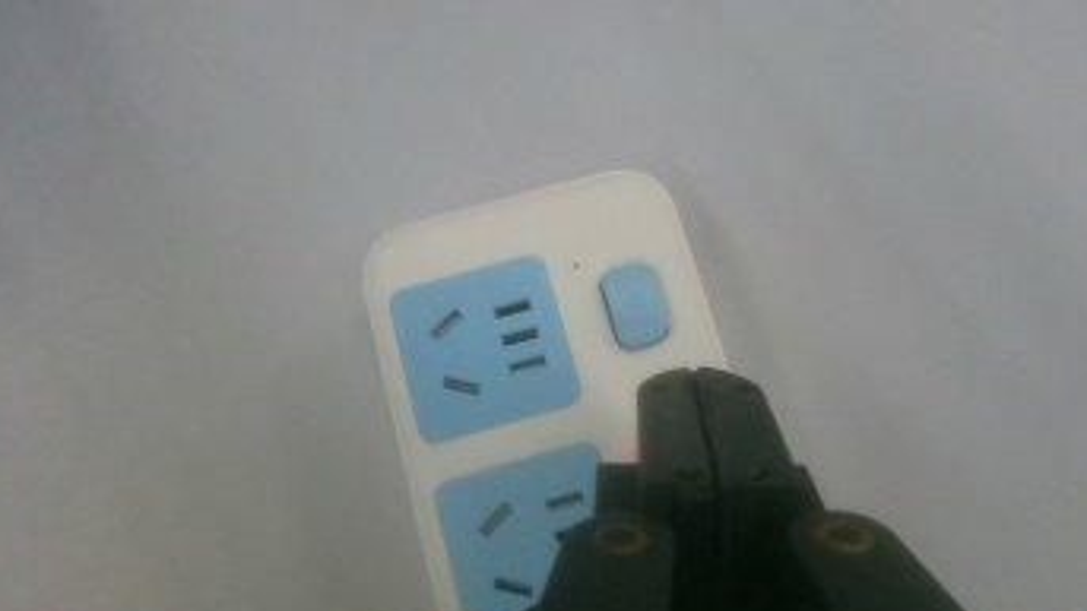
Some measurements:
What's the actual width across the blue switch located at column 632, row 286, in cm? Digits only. 1.2
